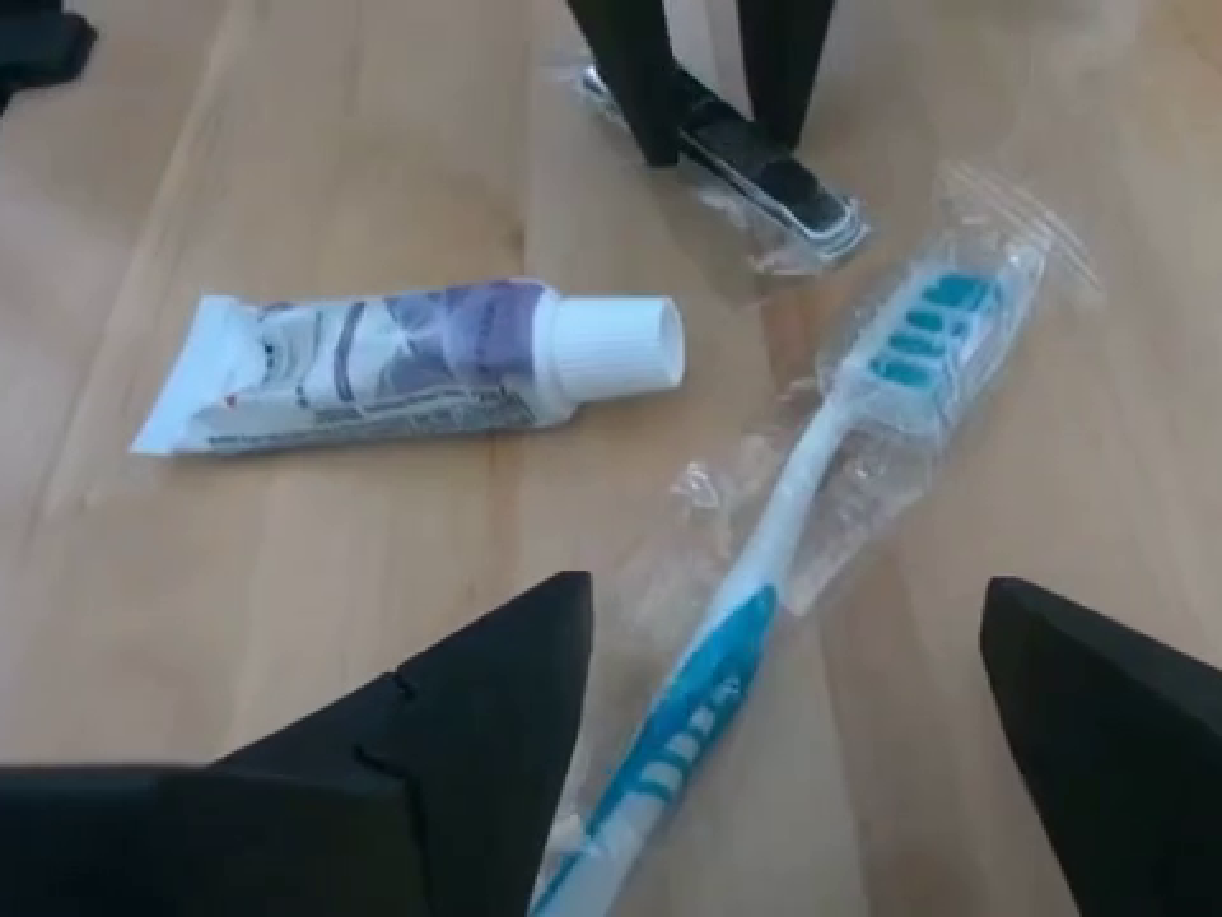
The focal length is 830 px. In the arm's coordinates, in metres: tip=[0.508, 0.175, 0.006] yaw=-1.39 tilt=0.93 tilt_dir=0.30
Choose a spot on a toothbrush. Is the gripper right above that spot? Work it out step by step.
Toothbrush: at (927, 355)
Where the gripper would land: (814, 640)
Offset right in the image ≈ 0.021 m
Offset up in the image ≈ 0.041 m
Image right, in the arm's axes = (cos(yaw), sin(yaw)) = (cos(-1.39), sin(-1.39)) = (0.180, -0.984)
Image up, in the arm's axes = (-sin(yaw), cos(yaw)) = (0.984, 0.180)
Move = offset right * image right + offset up * image up = 0.021 * (0.180, -0.984) + 0.041 * (0.984, 0.180) = (0.044, -0.013) m
Target = tip + move = (0.508, 0.175) + (0.044, -0.013) = (0.552, 0.162) m
Distance to move = sqrt(0.044^2 + (-0.013)^2) = 0.046 m
Lined up (within 0.02 m)? 0.046 >= 0.02, so no
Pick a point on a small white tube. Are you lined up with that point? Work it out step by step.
Small white tube: at (474, 357)
Where the gripper would land: (814, 640)
Offset right in the image ≈ -0.050 m
Offset up in the image ≈ 0.042 m
Image right, in the arm's axes = (cos(yaw), sin(yaw)) = (cos(-1.39), sin(-1.39)) = (0.180, -0.984)
Image up, in the arm's axes = (-sin(yaw), cos(yaw)) = (0.984, 0.180)
Move = offset right * image right + offset up * image up = -0.050 * (0.180, -0.984) + 0.042 * (0.984, 0.180) = (0.032, 0.057) m
Target = tip + move = (0.508, 0.175) + (0.032, 0.057) = (0.540, 0.232) m
Distance to move = sqrt(0.032^2 + 0.057^2) = 0.065 m
Lined up (within 0.02 m)? 0.065 >= 0.02, so no
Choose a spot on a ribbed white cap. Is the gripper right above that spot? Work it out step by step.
Ribbed white cap: at (617, 332)
Where the gripper would land: (814, 640)
Offset right in the image ≈ -0.027 m
Offset up in the image ≈ 0.045 m
Image right, in the arm's axes = (cos(yaw), sin(yaw)) = (cos(-1.39), sin(-1.39)) = (0.180, -0.984)
Image up, in the arm's axes = (-sin(yaw), cos(yaw)) = (0.984, 0.180)
Move = offset right * image right + offset up * image up = -0.027 * (0.180, -0.984) + 0.045 * (0.984, 0.180) = (0.039, 0.035) m
Target = tip + move = (0.508, 0.175) + (0.039, 0.035) = (0.547, 0.210) m
Distance to move = sqrt(0.039^2 + 0.035^2) = 0.052 m
Lined up (within 0.02 m)? 0.052 >= 0.02, so no
